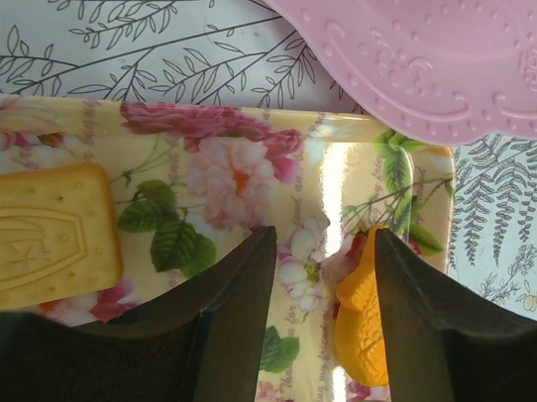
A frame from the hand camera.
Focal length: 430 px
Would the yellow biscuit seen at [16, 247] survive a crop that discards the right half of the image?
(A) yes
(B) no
A
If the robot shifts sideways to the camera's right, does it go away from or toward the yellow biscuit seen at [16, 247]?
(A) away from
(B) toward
A
